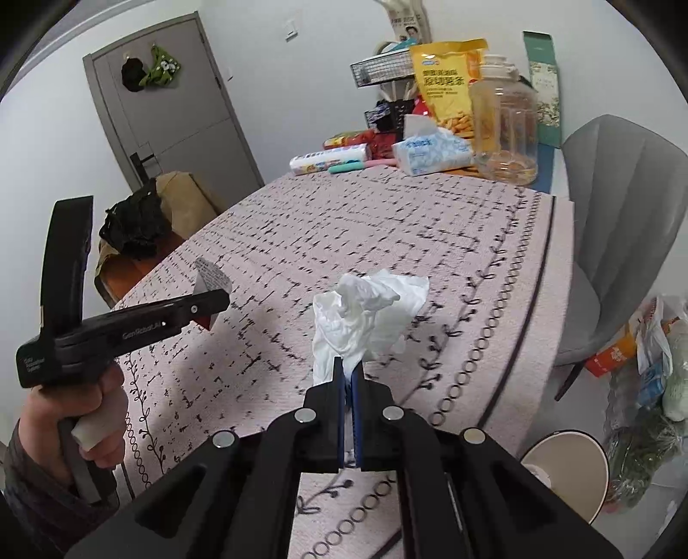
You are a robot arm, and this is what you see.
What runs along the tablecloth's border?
A dark chain of rings and a leafy vine pattern run along the border.

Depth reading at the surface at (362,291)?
13.5 cm

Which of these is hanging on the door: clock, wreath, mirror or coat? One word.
Wreath

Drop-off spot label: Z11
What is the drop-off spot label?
Z11

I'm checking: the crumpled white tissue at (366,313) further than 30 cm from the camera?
No

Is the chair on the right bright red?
No, the chair on the right is grey.

